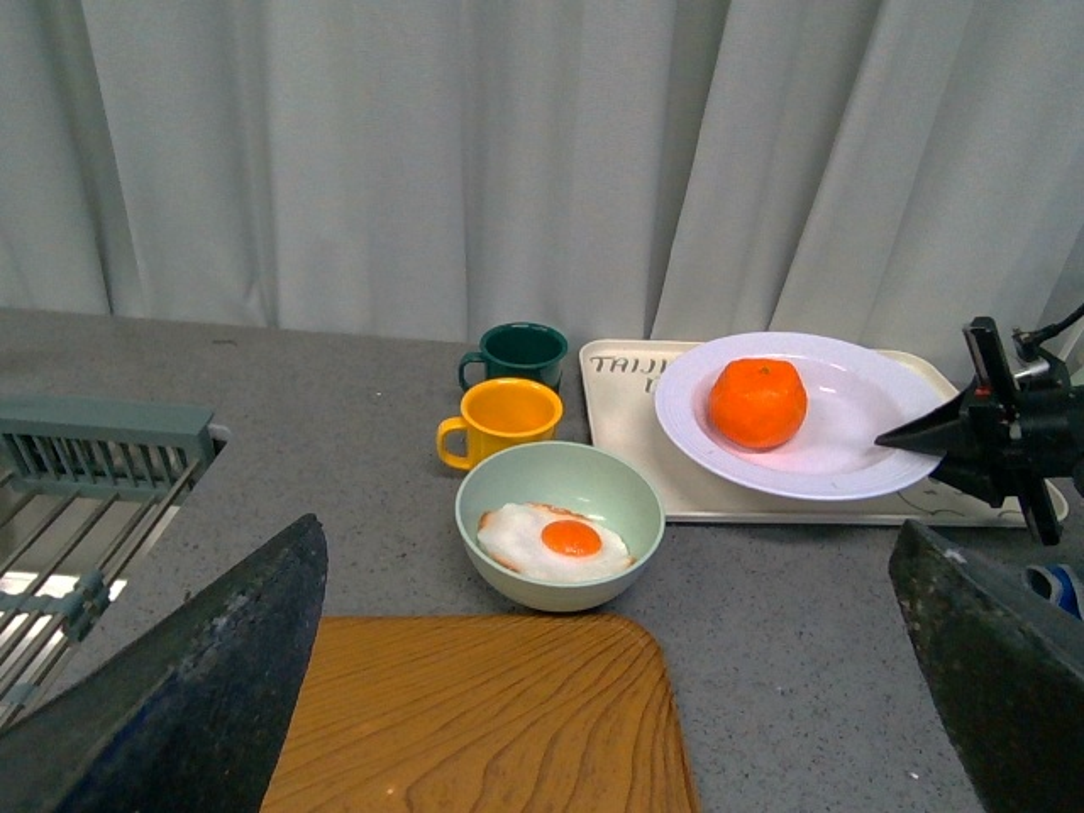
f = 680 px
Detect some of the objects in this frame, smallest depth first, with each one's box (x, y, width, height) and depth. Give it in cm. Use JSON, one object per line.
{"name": "brown wooden board", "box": [263, 613, 437, 200], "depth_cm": 35.9}
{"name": "fried egg", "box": [478, 503, 157, 80], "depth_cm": 44.6}
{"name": "light green bowl", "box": [456, 440, 210, 173], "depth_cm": 48.7}
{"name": "yellow mug", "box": [435, 378, 129, 93], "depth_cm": 53.1}
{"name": "gray dish rack", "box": [0, 396, 224, 332], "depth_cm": 59.8}
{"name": "dark green mug", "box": [459, 322, 108, 69], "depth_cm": 62.2}
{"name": "beige tray", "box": [579, 339, 446, 188], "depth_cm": 67.9}

